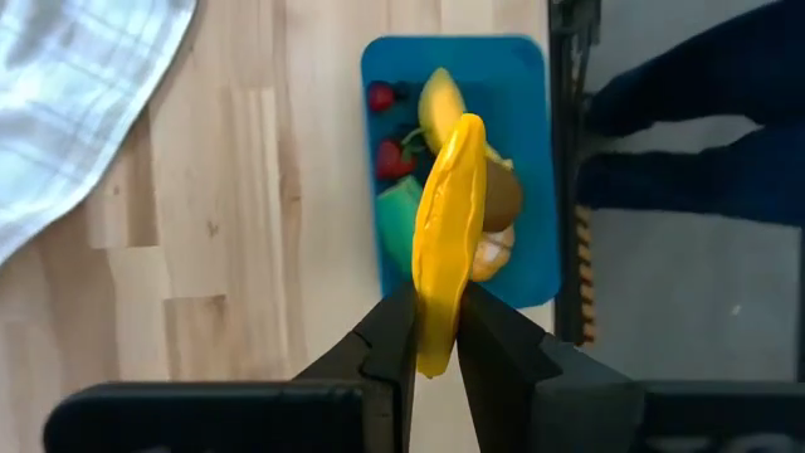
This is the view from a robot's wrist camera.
Query: Someone ordered these by distance from the lens, farthest first: the yellow banana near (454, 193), then the strawberry near (395, 162). Is that wrong or correct?
[A] correct
[B] wrong
Result: B
Query: With equal real widths, which would appear wider in the image: the strawberry near (395, 162) or the yellow banana?
[A] the yellow banana
[B] the strawberry
Result: A
Query: Mirror this picture across its horizontal midline: is the white checked cloth near (88, 49) now left or right of centre?
[A] right
[B] left
Result: B
